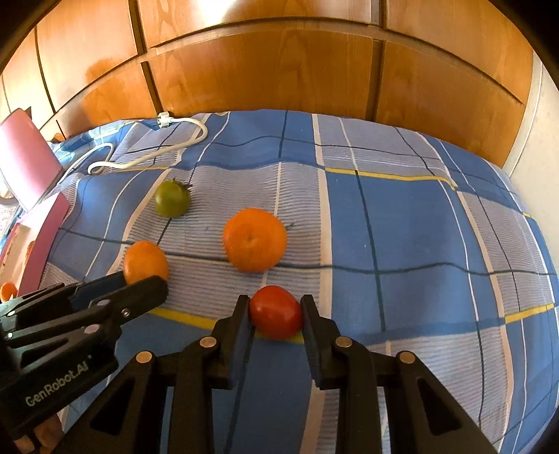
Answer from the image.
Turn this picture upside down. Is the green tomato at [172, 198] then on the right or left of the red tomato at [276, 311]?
right

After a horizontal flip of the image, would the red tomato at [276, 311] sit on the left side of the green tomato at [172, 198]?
yes

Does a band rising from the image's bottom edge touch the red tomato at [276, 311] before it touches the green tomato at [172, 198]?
yes

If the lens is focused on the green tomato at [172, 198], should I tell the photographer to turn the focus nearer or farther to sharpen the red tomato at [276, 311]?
nearer

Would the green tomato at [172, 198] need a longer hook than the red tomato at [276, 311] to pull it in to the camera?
yes

